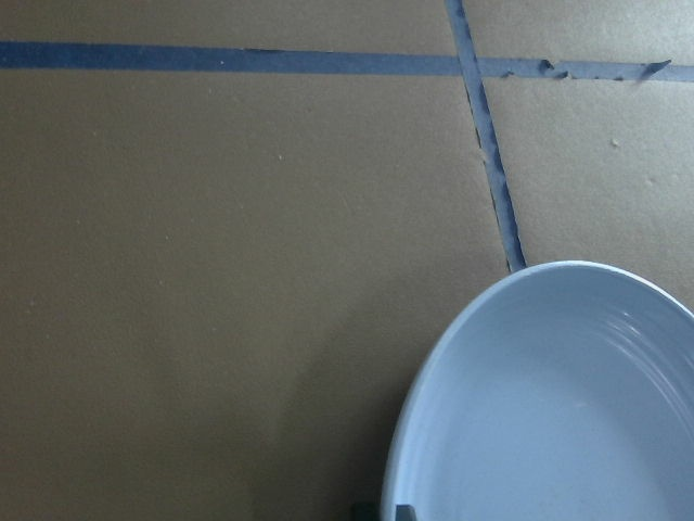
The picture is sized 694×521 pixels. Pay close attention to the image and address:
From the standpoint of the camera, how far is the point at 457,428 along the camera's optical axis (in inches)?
7.57

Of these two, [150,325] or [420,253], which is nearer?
[150,325]

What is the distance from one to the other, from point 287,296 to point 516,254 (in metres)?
0.113

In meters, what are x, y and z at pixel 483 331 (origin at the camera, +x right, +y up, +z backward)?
(0.053, -0.026, -0.196)

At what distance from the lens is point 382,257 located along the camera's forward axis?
21.0 centimetres

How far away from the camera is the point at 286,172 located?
0.203m

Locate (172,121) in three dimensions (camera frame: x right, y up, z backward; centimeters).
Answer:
(-6.6, 5.4, -19.1)

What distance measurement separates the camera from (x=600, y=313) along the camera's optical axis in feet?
0.718

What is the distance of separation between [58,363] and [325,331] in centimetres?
9.1

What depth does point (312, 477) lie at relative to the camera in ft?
0.598

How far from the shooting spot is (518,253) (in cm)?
23.8

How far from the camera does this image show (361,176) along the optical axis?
21.4 centimetres

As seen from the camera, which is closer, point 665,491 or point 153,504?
point 153,504

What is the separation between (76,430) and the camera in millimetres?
159

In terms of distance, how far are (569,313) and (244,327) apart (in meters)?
0.135

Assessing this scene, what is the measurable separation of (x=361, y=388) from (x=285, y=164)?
0.307 ft

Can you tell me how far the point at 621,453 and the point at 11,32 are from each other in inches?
11.63

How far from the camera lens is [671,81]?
0.986ft

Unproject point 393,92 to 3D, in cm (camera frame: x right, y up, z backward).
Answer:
(2.1, 7.7, -22.9)

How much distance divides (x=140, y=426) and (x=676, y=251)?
0.902 ft

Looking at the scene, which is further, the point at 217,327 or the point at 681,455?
the point at 681,455

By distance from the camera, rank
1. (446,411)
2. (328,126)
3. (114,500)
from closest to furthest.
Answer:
(114,500), (446,411), (328,126)

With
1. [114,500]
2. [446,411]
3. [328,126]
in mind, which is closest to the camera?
[114,500]
